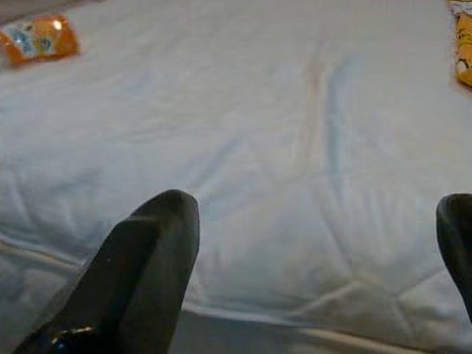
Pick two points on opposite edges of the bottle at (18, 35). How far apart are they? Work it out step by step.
Physical size ≈ 5.6 cm
Opposite edges: (15, 21), (25, 63)
Apparent size = √((25 − 15)² + (63 − 21)²) = 43 px
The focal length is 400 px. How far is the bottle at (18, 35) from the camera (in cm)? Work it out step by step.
Distance from the camera = focal length × physical size ÷ apparent size = 400 × 5.6 ÷ 43 = 52.1 cm
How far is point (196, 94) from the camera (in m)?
0.500
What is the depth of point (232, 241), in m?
0.335
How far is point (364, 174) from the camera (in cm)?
37.8
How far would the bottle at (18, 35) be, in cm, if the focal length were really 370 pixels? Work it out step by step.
Distance from the camera = focal length × physical size ÷ apparent size = 370 × 5.6 ÷ 43 = 48.2 cm
